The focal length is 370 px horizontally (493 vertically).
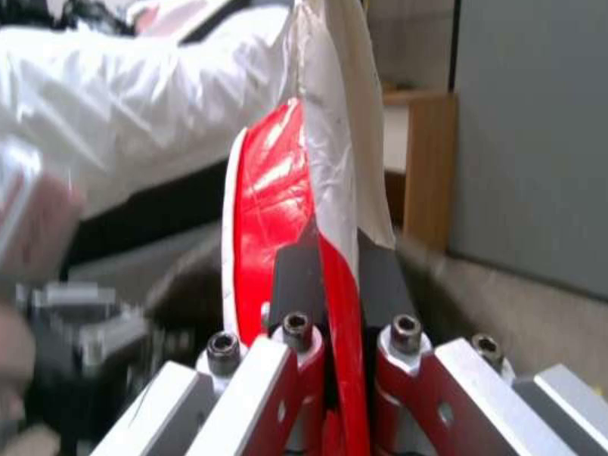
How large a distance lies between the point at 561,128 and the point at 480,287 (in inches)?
16.75

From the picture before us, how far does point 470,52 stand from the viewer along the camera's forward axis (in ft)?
3.899

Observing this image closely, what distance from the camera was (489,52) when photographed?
115.0 centimetres

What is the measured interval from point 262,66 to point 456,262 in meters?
0.859

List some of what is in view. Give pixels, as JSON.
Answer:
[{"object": "wrapper", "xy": [328, 187]}]

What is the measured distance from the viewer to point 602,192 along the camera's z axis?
1.031 meters

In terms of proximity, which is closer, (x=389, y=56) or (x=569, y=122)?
(x=569, y=122)

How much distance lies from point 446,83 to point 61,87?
1.098 metres

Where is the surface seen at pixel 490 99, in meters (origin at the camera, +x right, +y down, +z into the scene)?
(0.578, -0.300, 1.175)

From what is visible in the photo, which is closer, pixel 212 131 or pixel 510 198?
pixel 212 131

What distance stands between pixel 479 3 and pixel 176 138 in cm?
94.2

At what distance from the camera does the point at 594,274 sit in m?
1.083

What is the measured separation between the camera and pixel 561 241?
112.3cm

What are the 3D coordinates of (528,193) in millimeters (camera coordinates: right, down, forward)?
(686, -79, 1153)

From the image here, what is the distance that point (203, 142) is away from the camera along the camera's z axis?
939 mm

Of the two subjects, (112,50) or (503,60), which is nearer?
(112,50)

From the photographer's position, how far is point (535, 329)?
1.017 metres

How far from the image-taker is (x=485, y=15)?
1137 mm
